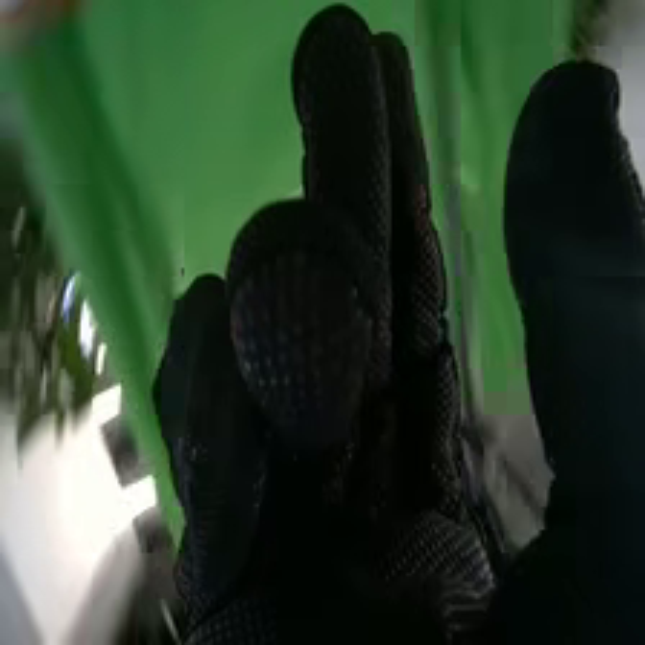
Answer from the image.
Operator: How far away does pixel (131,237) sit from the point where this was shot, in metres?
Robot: Its depth is about 1.26 metres.
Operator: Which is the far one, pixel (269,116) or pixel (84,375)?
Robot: Looks like pixel (84,375).
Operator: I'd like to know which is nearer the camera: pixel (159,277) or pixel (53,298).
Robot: Should be pixel (159,277).
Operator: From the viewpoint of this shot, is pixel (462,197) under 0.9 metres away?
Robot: no
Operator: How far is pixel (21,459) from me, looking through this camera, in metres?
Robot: About 2.25 metres.
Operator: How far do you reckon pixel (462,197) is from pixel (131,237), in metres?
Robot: Around 1.32 metres.
